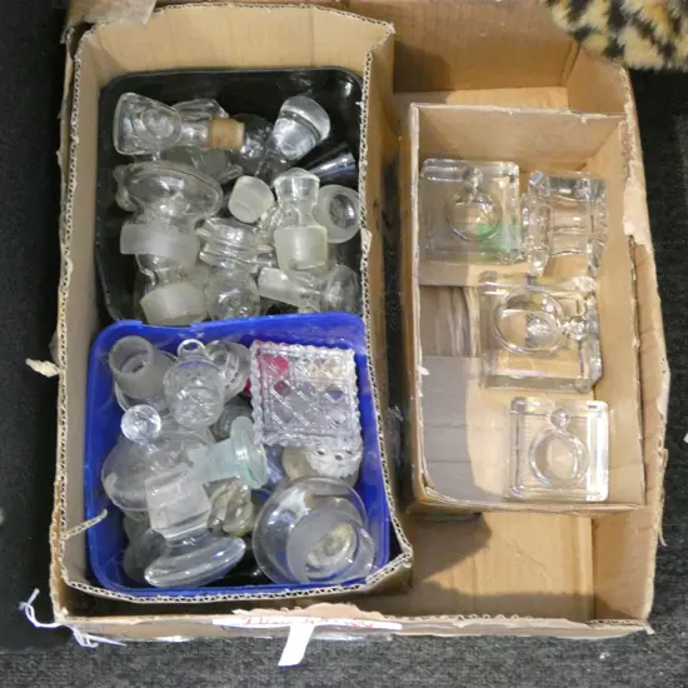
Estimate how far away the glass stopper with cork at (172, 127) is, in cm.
97.5
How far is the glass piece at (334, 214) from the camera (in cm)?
97.8
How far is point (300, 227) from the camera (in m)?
0.933
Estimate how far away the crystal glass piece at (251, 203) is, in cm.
96.3
